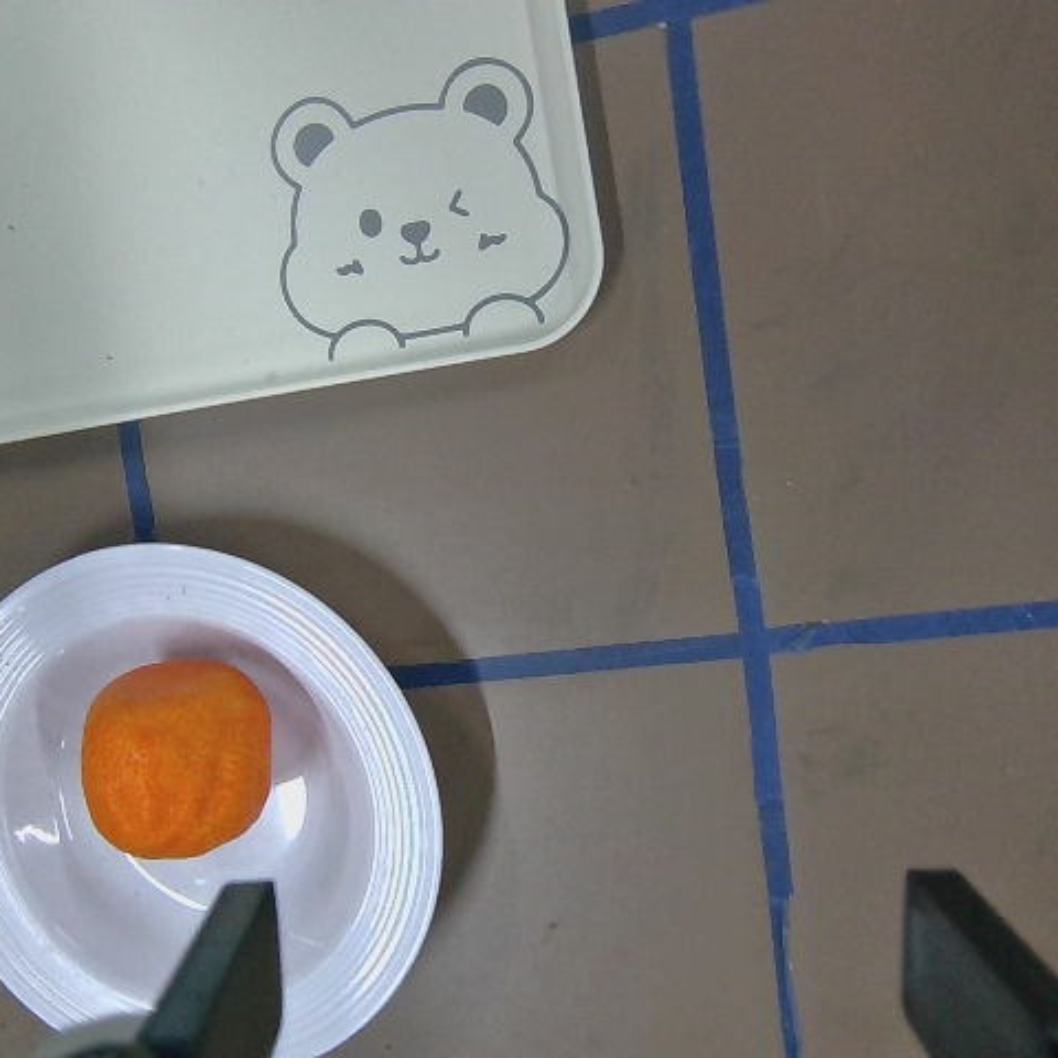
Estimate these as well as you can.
Is the orange at (179, 728) too wide for the jaws at an opening of 50 millimetres? (yes/no) yes
camera fixed. does the tray at (111, 210) move left or right to get centred horizontally? right
With respect to the image's vertical axis, is the orange at (179, 728) displaced down or up from the tray at (111, 210)? down
Determine whether the orange at (179, 728) is down or up from the plate at (80, 924) in the image. up
which way would the plate at (80, 924) have to go, left or right, to be in the middle of the frame horizontally? right
